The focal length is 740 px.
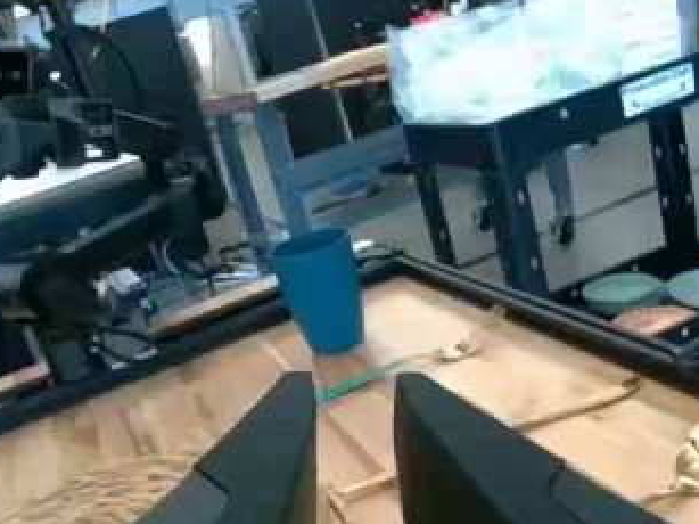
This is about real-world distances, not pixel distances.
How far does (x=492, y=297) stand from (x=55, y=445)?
0.422 m

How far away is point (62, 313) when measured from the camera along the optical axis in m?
0.706

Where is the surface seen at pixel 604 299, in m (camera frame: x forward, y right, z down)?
(2.185, 0.724, 0.109)

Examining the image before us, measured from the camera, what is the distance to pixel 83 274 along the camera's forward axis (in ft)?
2.435

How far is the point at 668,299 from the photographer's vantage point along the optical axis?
2.118 meters

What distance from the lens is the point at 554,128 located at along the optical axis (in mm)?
1570

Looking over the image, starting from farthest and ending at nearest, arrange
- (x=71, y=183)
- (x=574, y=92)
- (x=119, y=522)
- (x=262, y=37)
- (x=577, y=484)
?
(x=262, y=37) > (x=574, y=92) > (x=71, y=183) > (x=119, y=522) > (x=577, y=484)

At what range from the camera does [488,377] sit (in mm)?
569

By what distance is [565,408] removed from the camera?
0.497 m

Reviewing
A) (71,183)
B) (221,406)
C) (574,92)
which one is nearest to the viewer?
(221,406)

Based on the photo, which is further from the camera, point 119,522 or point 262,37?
point 262,37

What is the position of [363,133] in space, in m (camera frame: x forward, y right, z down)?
(3.146, 0.049, -0.540)

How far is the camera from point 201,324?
0.821 metres

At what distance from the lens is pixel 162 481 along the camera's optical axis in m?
0.510

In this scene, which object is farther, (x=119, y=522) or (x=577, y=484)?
(x=119, y=522)

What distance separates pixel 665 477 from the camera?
0.412 m

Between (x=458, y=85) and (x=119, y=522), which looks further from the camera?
(x=458, y=85)

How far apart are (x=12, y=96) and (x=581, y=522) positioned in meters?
0.655

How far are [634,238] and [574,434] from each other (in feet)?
9.085

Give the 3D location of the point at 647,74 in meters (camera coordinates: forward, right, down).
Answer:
(1.637, 0.629, -0.399)

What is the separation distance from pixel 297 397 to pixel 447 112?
1660 mm

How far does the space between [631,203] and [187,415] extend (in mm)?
3150

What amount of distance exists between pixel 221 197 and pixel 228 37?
9.003 ft
